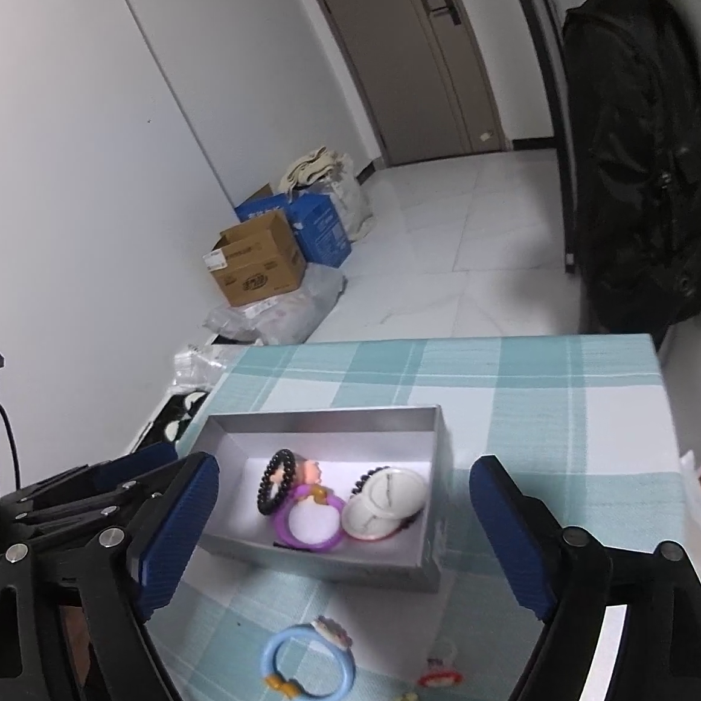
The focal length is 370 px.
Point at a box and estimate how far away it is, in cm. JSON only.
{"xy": [256, 259], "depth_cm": 109.1}
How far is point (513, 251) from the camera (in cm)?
112.8
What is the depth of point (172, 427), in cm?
100.2
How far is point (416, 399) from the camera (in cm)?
30.0
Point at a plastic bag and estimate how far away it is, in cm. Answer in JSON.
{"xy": [283, 319], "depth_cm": 108.2}
